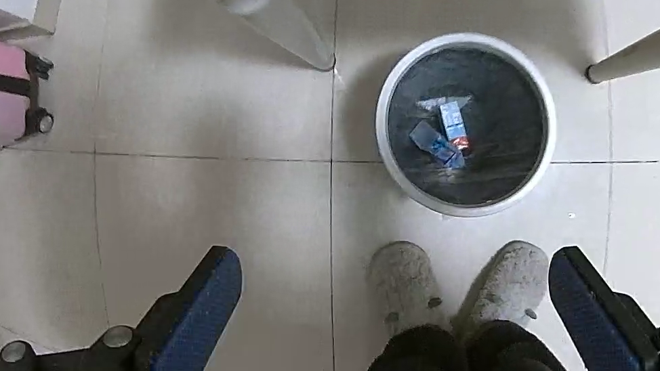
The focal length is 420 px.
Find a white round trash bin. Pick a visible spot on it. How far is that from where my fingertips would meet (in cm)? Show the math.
Where the fingertips would meet: at (390, 241), depth ~ 13.1 cm
White round trash bin: at (465, 109), depth ~ 75.0 cm
Ahead = object depth - fingertip depth = 75.0 - 13.1 = 61.9 cm
Right of the fingertips ~ 13.6 cm
Down from the fingertips ~ -7.8 cm
Distance = sqrt(ahead**2 + right**2 + down**2) = sqrt(61.9**2 + 13.6**2 + (-7.8)**2) = 63.9 cm
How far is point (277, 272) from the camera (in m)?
0.79
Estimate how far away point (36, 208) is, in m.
0.79
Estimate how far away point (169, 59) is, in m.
0.81
